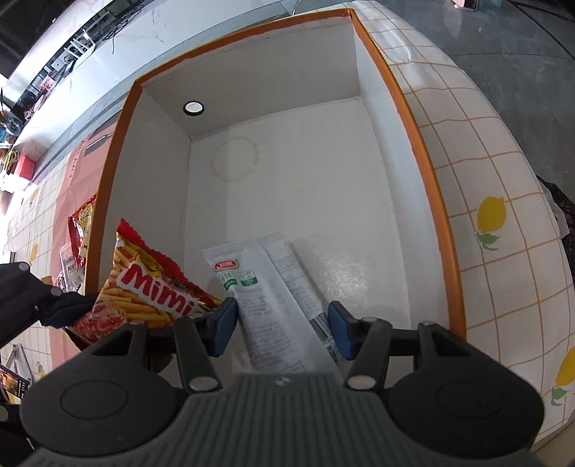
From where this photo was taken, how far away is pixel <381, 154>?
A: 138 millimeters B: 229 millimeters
B: 229 millimeters
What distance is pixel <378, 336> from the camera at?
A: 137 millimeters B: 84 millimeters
B: 84 millimeters
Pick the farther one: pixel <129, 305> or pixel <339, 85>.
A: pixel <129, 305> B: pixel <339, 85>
B: pixel <339, 85>
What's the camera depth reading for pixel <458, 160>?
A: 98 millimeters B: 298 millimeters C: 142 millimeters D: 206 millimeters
D: 206 millimeters
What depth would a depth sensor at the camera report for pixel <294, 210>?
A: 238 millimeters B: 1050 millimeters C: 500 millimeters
A: 238 millimeters
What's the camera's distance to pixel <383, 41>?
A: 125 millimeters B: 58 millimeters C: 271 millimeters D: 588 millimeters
C: 271 millimeters
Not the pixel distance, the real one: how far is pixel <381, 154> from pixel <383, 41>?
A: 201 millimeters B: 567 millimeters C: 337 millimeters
A: 201 millimeters
